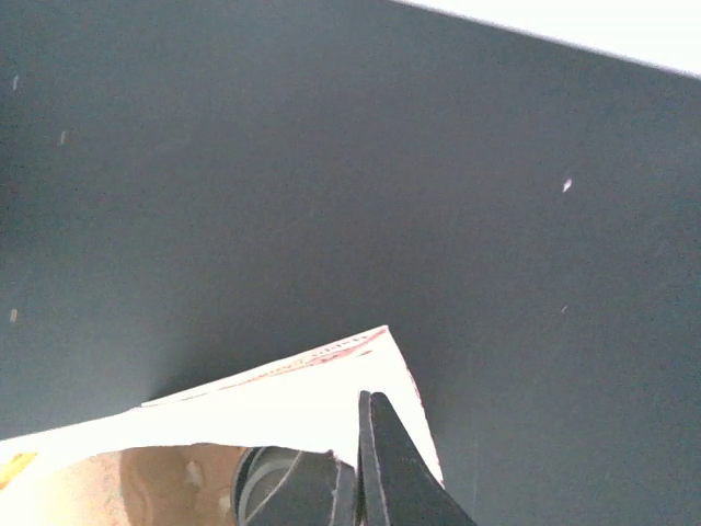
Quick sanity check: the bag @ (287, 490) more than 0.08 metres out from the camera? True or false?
false
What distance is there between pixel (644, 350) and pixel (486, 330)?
around 0.138 metres
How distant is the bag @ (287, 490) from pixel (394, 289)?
around 0.312 metres
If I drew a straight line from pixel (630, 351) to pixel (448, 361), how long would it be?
around 0.158 metres
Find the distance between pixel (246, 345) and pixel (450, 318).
around 0.172 metres
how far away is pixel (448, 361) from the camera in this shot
around 0.356 metres
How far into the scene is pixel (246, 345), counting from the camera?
around 0.353 metres
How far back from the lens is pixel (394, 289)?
around 0.365 metres
